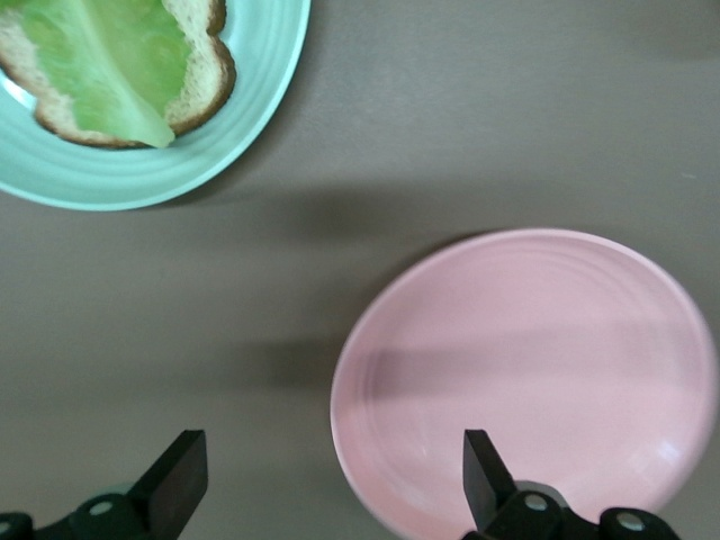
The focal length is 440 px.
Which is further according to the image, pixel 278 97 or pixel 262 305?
pixel 262 305

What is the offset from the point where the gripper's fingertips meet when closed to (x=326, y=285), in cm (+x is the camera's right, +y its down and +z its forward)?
(-0.9, -5.7, 6.7)

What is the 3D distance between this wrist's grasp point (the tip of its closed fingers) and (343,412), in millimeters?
62

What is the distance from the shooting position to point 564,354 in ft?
0.78

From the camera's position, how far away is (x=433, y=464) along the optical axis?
253mm

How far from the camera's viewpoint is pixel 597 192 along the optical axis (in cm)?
21.7

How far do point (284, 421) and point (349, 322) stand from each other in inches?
2.86

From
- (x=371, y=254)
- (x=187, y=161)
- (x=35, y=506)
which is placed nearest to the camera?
(x=187, y=161)

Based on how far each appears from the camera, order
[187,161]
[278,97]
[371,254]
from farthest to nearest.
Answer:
[371,254] > [187,161] > [278,97]

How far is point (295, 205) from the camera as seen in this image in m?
0.22

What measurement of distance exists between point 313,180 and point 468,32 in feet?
0.32

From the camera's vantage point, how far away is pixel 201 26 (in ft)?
0.60

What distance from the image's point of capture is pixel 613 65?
0.20 meters

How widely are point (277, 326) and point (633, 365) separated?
195 millimetres

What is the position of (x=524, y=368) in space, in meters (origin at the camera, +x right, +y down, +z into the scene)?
(0.089, 0.052, 0.240)

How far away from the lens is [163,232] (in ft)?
0.73

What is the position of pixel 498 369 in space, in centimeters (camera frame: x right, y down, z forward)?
(7.5, 5.2, 24.0)

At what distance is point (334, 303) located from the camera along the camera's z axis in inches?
9.21

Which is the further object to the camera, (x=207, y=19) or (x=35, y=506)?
(x=35, y=506)

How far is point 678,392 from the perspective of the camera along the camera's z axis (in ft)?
0.75

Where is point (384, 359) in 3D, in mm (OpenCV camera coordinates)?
(11, 46, 238)

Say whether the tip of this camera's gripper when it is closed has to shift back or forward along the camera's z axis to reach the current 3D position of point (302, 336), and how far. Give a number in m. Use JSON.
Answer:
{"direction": "forward", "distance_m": 0.075}

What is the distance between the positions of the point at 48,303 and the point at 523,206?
0.841 feet

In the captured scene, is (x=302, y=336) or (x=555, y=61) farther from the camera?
(x=302, y=336)

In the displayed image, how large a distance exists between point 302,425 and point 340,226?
0.12 m

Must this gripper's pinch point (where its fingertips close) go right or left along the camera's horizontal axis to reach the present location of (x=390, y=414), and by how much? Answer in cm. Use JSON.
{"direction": "right", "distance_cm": 2.6}
